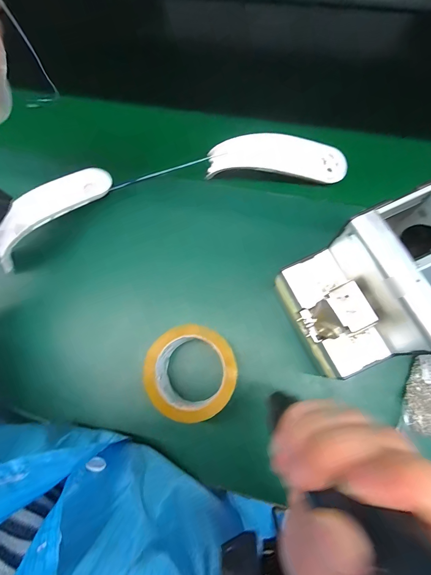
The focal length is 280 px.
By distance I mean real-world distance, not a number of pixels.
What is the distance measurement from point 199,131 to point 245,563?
0.556 metres

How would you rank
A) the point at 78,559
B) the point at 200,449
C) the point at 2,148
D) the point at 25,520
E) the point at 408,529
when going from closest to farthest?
the point at 408,529
the point at 78,559
the point at 25,520
the point at 200,449
the point at 2,148

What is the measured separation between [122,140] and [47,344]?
0.374 metres

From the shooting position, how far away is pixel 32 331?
41.2 cm

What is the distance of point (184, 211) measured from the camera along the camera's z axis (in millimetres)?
434

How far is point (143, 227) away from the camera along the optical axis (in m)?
0.440

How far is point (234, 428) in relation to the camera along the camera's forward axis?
34.4 centimetres

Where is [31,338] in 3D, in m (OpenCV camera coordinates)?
(-0.268, 0.073, 0.409)

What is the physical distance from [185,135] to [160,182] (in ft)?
0.451

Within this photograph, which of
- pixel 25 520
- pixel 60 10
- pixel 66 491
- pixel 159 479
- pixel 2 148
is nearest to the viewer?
pixel 25 520

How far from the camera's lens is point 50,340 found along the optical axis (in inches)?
16.35

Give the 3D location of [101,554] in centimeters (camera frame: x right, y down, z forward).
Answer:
(-7.8, 18.1, 19.1)

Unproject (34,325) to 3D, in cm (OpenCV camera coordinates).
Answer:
(-26.6, 5.6, 41.5)

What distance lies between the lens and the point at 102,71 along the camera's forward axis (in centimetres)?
75.7

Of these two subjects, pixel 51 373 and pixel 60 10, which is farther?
pixel 60 10

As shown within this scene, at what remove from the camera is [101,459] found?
11.25 inches

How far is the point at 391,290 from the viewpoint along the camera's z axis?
259 mm

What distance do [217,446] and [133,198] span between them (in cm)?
36.3

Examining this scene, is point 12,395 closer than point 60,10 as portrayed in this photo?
Yes

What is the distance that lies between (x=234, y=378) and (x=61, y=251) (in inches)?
12.56

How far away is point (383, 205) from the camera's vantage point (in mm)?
245

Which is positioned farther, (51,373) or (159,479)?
(51,373)

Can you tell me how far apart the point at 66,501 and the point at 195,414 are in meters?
0.130
